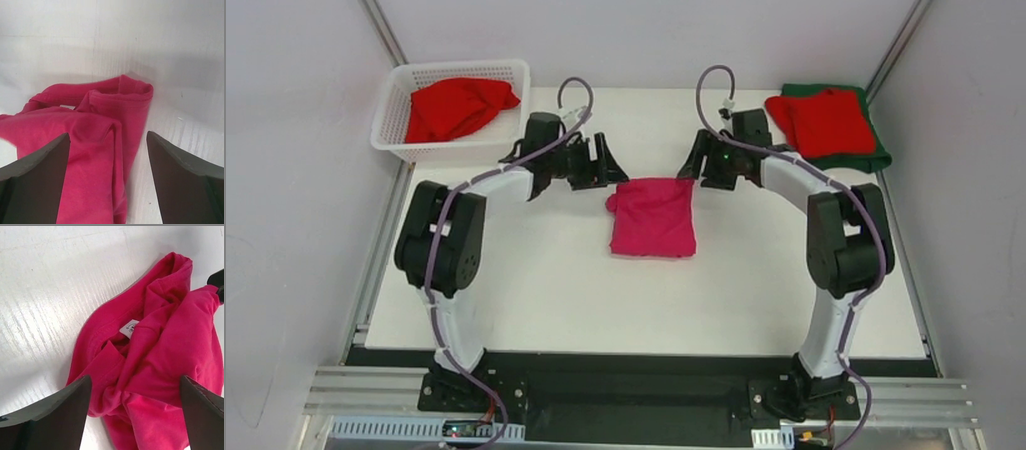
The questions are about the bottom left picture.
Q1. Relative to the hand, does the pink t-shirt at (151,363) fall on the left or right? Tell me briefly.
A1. I'm going with right.

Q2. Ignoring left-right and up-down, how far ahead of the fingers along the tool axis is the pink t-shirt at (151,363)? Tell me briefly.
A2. 0.7 inches along the approach axis.

